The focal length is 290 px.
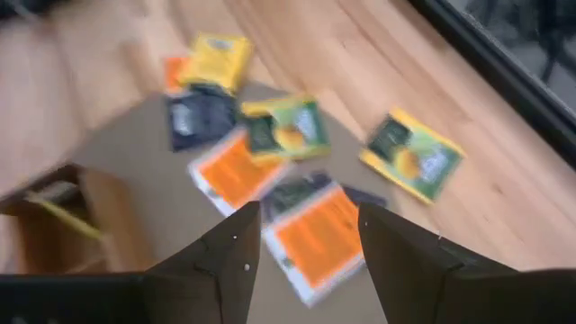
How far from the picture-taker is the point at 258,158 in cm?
27.8

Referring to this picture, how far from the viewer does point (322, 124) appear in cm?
28.7

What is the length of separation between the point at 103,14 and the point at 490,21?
1052mm

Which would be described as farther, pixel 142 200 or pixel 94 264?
pixel 142 200

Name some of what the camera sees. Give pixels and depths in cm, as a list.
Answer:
- loose packets (310, 261): 23.0 cm
- orange packet (314, 236): 23.9 cm

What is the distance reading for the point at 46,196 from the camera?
0.828 feet

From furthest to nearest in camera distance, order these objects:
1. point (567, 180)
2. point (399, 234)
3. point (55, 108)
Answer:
point (55, 108) > point (567, 180) > point (399, 234)

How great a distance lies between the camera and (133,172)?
0.297 m

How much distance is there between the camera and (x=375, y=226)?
0.297 ft

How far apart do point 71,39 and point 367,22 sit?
1.223ft

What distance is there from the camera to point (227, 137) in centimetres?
29.5

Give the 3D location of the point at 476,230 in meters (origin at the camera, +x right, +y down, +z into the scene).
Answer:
(0.162, 0.057, 0.244)

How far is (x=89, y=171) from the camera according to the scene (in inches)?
9.92

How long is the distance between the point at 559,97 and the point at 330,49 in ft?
0.713

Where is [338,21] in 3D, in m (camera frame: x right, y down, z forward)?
(0.062, -0.165, 0.335)

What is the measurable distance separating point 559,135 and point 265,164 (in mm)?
262

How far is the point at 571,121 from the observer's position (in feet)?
0.821
